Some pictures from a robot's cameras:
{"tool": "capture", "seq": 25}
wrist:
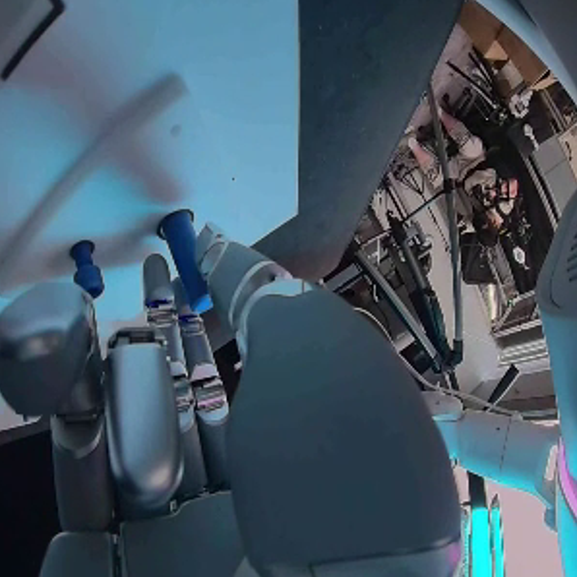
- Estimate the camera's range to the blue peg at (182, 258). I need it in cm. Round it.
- 12 cm
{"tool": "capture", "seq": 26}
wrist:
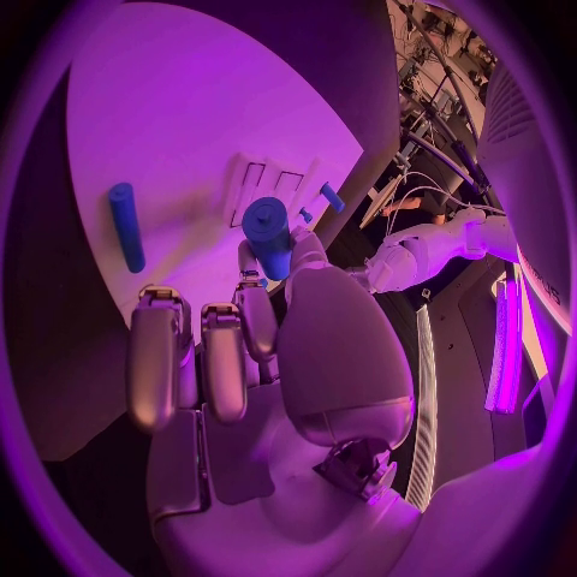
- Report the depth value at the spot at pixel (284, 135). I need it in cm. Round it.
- 12 cm
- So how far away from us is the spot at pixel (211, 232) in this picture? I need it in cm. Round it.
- 15 cm
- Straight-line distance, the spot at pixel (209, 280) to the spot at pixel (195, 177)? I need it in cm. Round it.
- 13 cm
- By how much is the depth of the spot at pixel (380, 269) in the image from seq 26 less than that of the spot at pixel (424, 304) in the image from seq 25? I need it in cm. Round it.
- 37 cm
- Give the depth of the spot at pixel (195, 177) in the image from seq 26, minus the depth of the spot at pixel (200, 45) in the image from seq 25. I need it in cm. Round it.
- 2 cm
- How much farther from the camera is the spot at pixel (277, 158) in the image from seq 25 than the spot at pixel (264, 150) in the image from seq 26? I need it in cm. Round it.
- 3 cm
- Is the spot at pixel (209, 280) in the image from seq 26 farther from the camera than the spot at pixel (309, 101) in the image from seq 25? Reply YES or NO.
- YES
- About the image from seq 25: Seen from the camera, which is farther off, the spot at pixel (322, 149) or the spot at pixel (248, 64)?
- The spot at pixel (322, 149)
